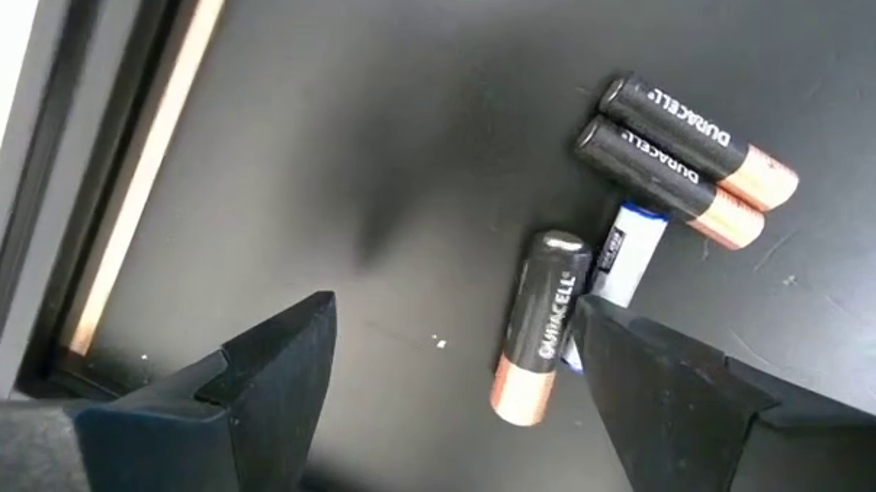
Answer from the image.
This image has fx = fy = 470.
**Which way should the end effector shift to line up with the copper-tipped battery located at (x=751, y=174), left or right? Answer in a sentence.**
Relative to my fingers, the copper-tipped battery located at (x=751, y=174) is on my right.

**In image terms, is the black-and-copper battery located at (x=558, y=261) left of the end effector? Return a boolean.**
false

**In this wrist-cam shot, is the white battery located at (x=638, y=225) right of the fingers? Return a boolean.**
true

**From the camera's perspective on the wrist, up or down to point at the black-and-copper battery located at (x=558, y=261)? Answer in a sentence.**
In the wrist camera frame, the gripper points at the black-and-copper battery located at (x=558, y=261) by going up.

